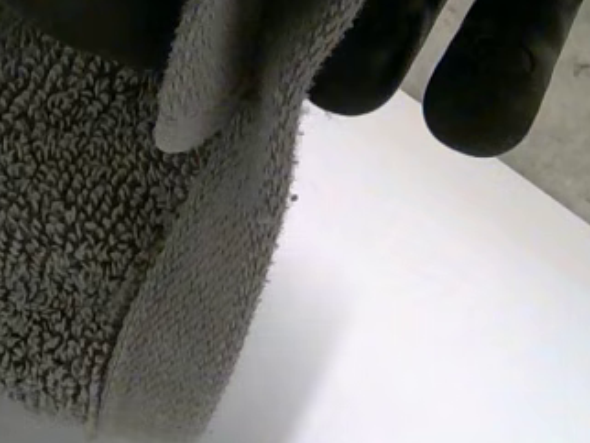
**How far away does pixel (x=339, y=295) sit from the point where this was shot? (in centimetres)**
about 31.8 centimetres

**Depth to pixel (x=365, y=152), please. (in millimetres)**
about 480 millimetres

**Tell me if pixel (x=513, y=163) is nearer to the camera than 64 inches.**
yes

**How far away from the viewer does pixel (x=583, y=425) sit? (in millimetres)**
about 353 millimetres

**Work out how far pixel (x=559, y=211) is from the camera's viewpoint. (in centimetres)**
about 64.1 centimetres

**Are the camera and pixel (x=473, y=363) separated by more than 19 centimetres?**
yes

